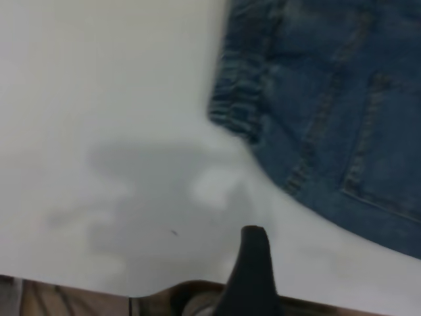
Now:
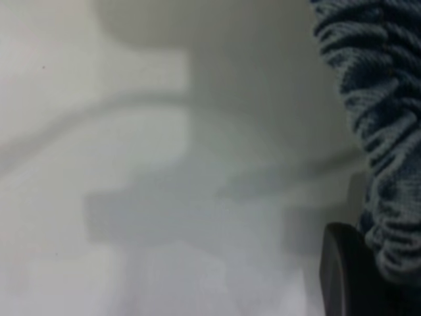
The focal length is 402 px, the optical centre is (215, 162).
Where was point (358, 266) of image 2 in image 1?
on the gripper
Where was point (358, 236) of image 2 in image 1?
on the gripper
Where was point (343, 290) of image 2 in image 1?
on the gripper
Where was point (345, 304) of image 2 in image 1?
on the gripper
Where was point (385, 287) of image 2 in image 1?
on the gripper
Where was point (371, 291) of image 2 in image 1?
on the gripper
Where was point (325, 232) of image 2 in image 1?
on the gripper
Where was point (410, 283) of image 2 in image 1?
on the gripper
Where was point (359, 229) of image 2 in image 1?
on the gripper
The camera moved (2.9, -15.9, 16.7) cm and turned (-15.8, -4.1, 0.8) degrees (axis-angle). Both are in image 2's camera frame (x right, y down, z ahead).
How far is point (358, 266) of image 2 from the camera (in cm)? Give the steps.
In image 1: it moves with the camera, so can't triangulate
Depth by eye: about 9.8 cm
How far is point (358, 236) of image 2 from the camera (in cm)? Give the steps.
In image 1: it moves with the camera, so can't triangulate
Depth by eye: about 11.4 cm
